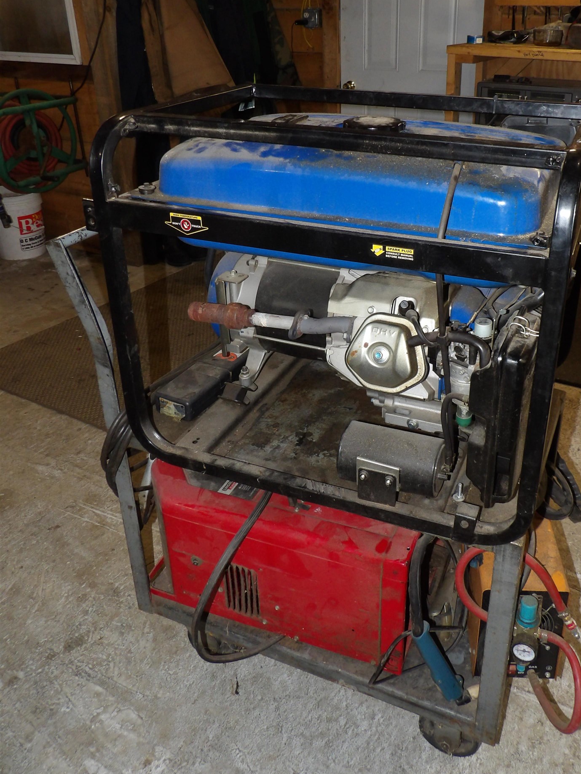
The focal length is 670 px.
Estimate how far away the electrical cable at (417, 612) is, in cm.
129.6
